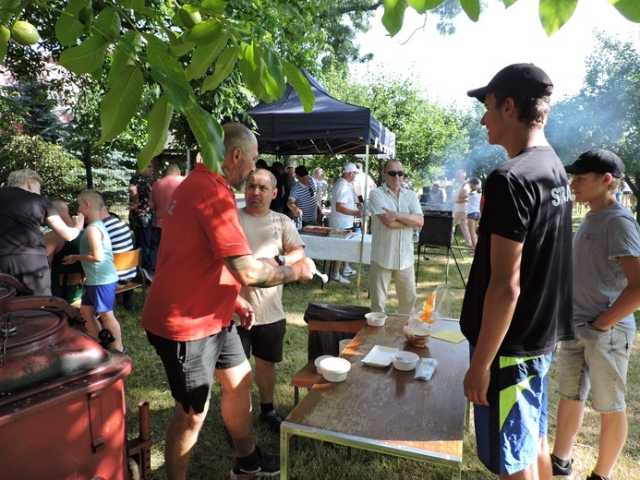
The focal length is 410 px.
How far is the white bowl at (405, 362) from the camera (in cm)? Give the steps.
Edge pixels: (391, 359), (419, 359)
Physical size ≈ 14.8 cm
Apparent size = 419 − 391 = 28 px
Depth = focal length × physical size / apparent size = 410 × 14.8 / 28 = 216.7 cm
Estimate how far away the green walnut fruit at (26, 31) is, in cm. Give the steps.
Edge pixels: (11, 34), (39, 34)
Physical size ≈ 8.5 cm
Apparent size = 39 − 11 = 28 px
Depth = focal length × physical size / apparent size = 410 × 8.5 / 28 = 124.5 cm
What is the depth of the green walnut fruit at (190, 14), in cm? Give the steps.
Edge pixels: (183, 4), (195, 25)
Physical size ≈ 7.2 cm
Apparent size = √((195 − 183)² + (25 − 4)²) = 24 px
Depth = focal length × physical size / apparent size = 410 × 7.2 / 24 = 123.0 cm
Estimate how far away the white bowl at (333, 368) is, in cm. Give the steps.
Edge pixels: (319, 367), (351, 367)
Physical size ≈ 15.9 cm
Apparent size = 351 − 319 = 32 px
Depth = focal length × physical size / apparent size = 410 × 15.9 / 32 = 203.7 cm
